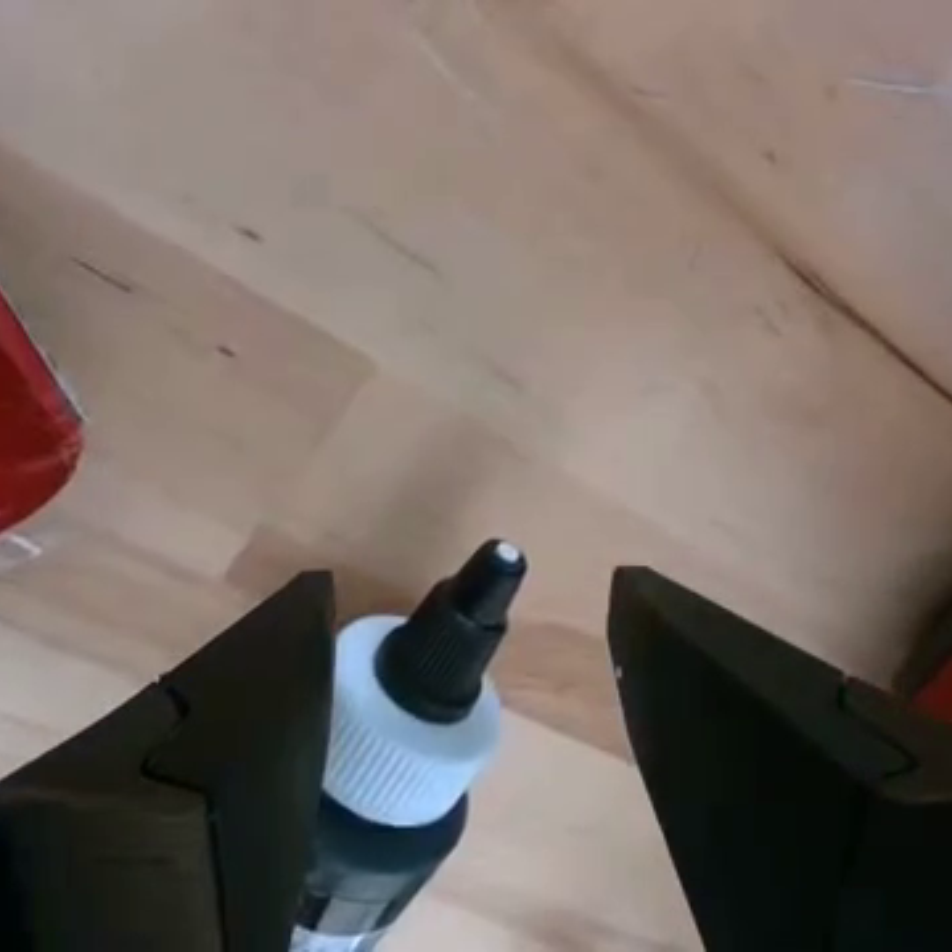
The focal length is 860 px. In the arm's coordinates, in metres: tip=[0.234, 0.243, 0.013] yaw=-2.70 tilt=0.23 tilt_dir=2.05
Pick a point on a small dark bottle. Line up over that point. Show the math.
Small dark bottle: at (413, 736)
Going straight down, the gripper lands at: (495, 616)
Gap right in the image: about -0.010 m
Gap up in the image: about -0.014 m
Image right, in the arm's axes = (cos(yaw), sin(yaw)) = (cos(-2.70), sin(-2.70)) = (-0.904, -0.427)
Image up, in the arm's axes = (-sin(yaw), cos(yaw)) = (0.427, -0.904)
Move = gap right * image right + gap up * image up = -0.010 * (-0.904, -0.427) + (-0.014) * (0.427, -0.904) = (0.003, 0.017) m
Goal = tip + move = (0.234, 0.243) + (0.003, 0.017) = (0.237, 0.260) m
Distance to move = sqrt(0.003^2 + 0.017^2) = 0.017 m
Already lined up (within 0.02 m)? 0.017 < 0.02, so yes
